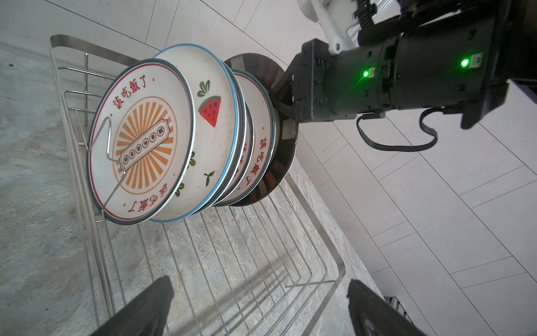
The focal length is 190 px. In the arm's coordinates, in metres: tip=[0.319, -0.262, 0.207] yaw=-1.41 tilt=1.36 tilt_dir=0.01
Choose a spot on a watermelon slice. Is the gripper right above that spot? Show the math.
Watermelon slice: at (209, 107)
Going straight down, the gripper lands: below the image
Error right in the image ≈ -0.053 m
Error up in the image ≈ 0.183 m
Image right, in the arm's axes = (cos(yaw), sin(yaw)) = (cos(-1.41), sin(-1.41)) = (0.160, -0.987)
Image up, in the arm's axes = (-sin(yaw), cos(yaw)) = (0.987, 0.160)
Move = error right × image right + error up × image up = -0.053 × (0.160, -0.987) + 0.183 × (0.987, 0.160) = (0.172, 0.082) m
New position = tip + move = (0.319, -0.262) + (0.172, 0.082) = (0.491, -0.180) m
Distance to move = √(0.172² + 0.082²) = 0.191 m
Lined up (within 0.02 m)? 0.191 ≥ 0.02, so no
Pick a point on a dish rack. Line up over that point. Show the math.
Dish rack: at (252, 265)
Going straight down, the gripper lands: below the image
Error right in the image ≈ 0.130 m
Error up in the image ≈ 0.122 m
Image right, in the arm's axes = (cos(yaw), sin(yaw)) = (cos(-1.41), sin(-1.41)) = (0.160, -0.987)
Image up, in the arm's axes = (-sin(yaw), cos(yaw)) = (0.987, 0.160)
Move = error right × image right + error up × image up = 0.130 × (0.160, -0.987) + 0.122 × (0.987, 0.160) = (0.141, -0.109) m
New position = tip + move = (0.319, -0.262) + (0.141, -0.109) = (0.460, -0.371) m
Distance to move = √(0.141² + (-0.109)²) = 0.178 m
Lined up to begin with (within 0.02 m)? 0.178 ≥ 0.02, so no
